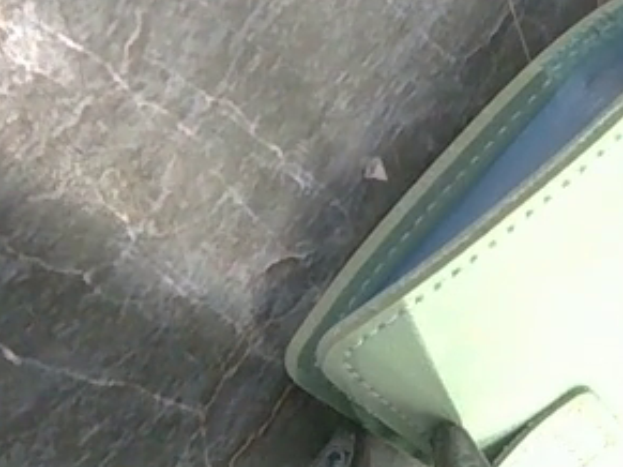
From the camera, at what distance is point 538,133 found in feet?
0.44

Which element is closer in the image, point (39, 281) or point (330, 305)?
point (39, 281)

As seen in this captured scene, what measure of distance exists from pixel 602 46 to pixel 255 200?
0.185 feet

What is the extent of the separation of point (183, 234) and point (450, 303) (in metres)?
0.04

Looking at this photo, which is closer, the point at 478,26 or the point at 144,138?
the point at 144,138

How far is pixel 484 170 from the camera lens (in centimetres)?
13.5

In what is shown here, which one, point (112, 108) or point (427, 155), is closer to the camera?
point (112, 108)

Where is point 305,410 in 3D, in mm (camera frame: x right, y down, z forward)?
(-1, 27, 141)

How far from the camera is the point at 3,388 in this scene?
0.365 ft

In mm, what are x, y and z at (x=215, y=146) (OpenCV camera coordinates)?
(-12, -10, 118)

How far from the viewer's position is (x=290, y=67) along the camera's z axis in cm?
12.1

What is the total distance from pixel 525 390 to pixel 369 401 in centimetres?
2.5

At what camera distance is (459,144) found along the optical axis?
0.451ft

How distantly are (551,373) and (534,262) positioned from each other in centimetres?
2.2

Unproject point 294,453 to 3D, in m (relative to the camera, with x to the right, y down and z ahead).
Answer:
(-0.002, 0.034, 0.142)

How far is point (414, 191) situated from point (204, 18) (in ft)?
0.13

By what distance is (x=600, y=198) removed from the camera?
0.408ft

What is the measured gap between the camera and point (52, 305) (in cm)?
11.2

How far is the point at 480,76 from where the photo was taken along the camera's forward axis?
0.462ft

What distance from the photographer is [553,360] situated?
137 millimetres

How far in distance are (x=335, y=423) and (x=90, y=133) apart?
0.203 ft
